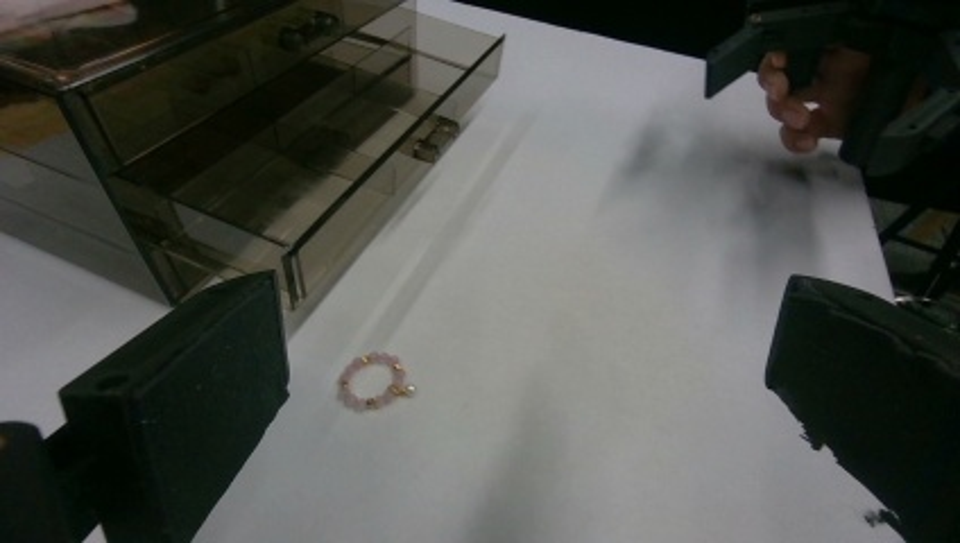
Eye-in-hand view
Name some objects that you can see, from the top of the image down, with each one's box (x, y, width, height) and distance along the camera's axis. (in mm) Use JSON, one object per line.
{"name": "transparent brown drawer box", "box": [0, 0, 503, 308], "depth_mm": 191}
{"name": "pink beaded bracelet", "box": [337, 353, 77, 59], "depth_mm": 207}

